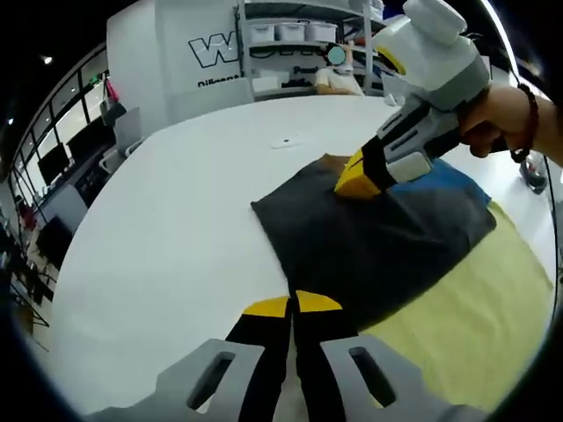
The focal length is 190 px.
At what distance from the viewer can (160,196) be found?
239mm

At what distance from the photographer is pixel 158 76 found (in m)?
1.366

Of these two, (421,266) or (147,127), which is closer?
(421,266)

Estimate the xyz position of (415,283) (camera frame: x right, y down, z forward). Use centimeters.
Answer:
(10.2, 5.7, 11.2)

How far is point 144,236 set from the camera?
0.179m

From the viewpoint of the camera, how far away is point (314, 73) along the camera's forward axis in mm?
2169

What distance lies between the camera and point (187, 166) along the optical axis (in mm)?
303

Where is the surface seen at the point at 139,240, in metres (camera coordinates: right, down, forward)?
(-0.179, 0.036, 0.174)

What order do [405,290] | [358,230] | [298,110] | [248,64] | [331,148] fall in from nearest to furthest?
[405,290]
[358,230]
[331,148]
[298,110]
[248,64]

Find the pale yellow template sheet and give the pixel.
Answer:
(475, 316)

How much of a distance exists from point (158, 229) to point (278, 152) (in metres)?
0.218

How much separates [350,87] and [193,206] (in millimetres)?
1825

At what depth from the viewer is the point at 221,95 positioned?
2.567ft

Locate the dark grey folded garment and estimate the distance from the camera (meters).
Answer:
[370, 233], 0.154 meters

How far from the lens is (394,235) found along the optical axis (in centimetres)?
14.8

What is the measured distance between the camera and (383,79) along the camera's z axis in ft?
5.281

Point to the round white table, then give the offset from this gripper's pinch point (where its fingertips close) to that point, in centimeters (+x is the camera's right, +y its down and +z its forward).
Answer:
[176, 229], offset (-12.0, -2.9, 5.9)

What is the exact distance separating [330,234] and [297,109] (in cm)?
54.3

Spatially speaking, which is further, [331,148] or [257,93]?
[257,93]

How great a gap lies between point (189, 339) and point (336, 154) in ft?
0.990
